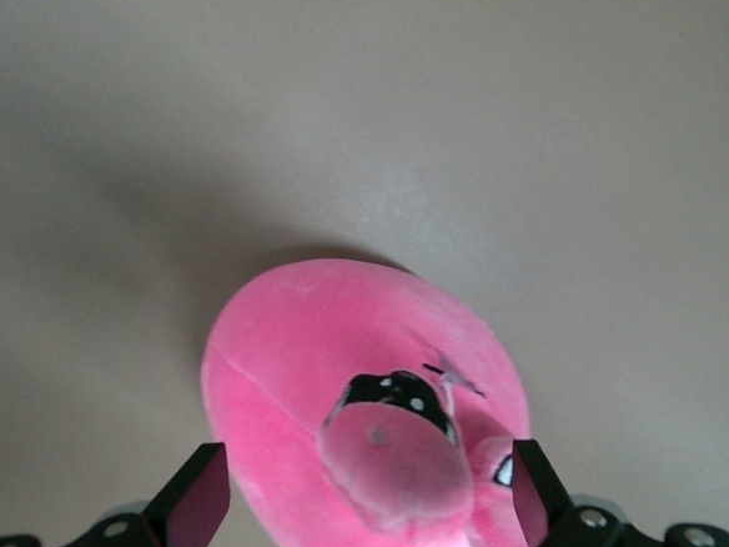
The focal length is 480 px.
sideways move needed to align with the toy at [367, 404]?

left by 1 millimeter

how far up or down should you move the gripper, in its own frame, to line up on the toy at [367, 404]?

up by 15 millimeters

